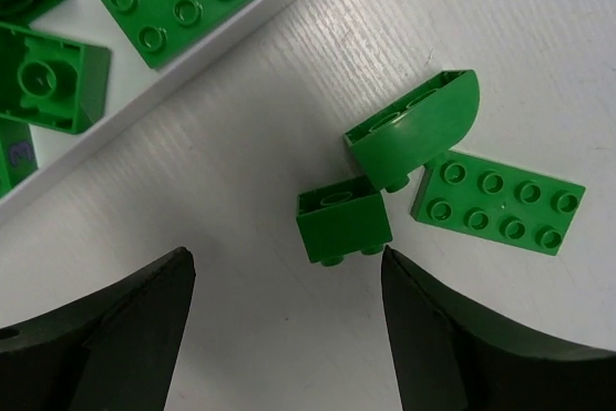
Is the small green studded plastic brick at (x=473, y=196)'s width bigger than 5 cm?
No
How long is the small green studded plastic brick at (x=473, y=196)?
I'd guess 6.4 cm.
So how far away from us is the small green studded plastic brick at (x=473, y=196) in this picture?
Roughly 17.5 cm from the viewpoint.
